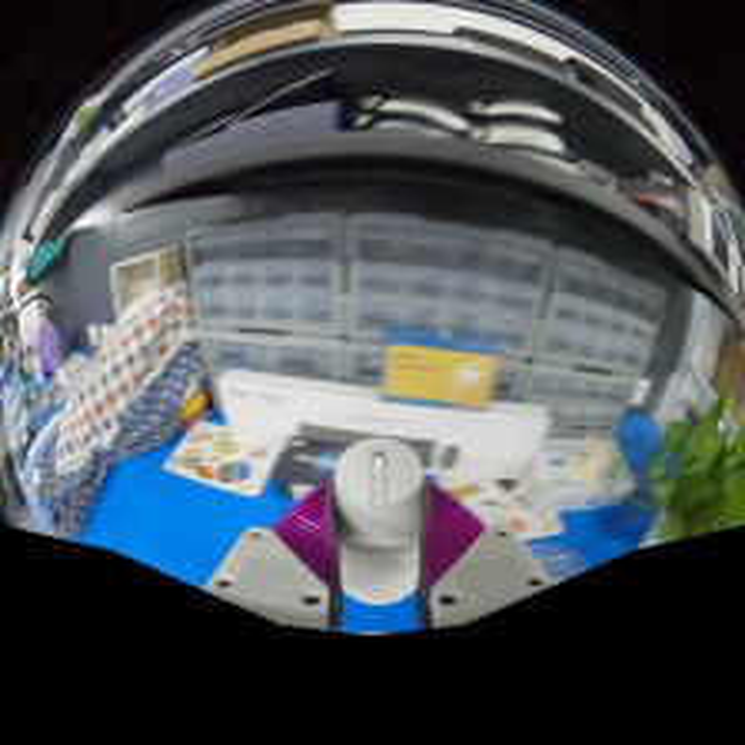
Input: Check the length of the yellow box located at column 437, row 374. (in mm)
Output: 143 millimetres
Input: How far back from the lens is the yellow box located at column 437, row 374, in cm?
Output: 37 centimetres
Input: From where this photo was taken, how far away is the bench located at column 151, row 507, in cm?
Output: 33 centimetres
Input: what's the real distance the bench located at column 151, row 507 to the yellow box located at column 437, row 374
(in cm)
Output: 50 centimetres
